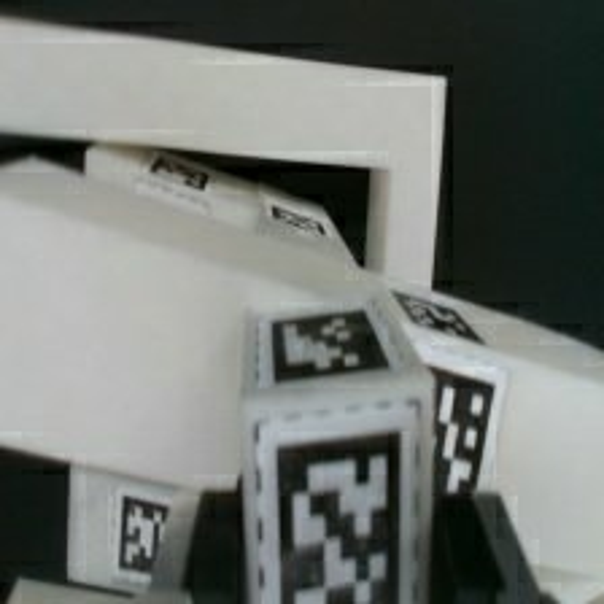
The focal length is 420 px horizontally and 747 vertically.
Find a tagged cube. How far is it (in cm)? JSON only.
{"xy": [338, 400], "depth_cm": 6.7}
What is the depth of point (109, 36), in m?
0.147
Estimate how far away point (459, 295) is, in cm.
20.8
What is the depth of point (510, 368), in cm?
10.6
